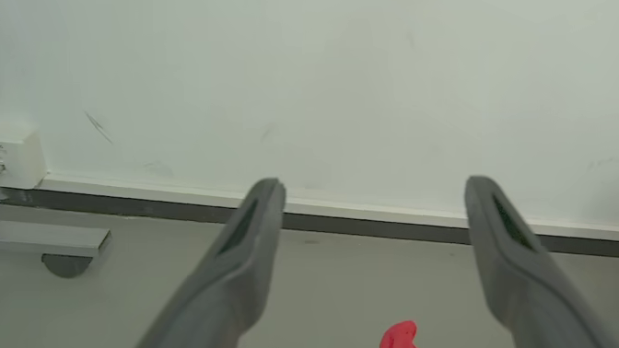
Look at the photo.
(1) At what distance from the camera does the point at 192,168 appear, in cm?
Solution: 78.9 cm
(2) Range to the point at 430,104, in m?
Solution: 0.682 m
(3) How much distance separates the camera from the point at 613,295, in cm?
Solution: 73.5 cm
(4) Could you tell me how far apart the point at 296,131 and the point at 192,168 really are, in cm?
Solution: 19.3 cm
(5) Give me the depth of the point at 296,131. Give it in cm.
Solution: 73.1 cm
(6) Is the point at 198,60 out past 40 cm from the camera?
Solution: yes
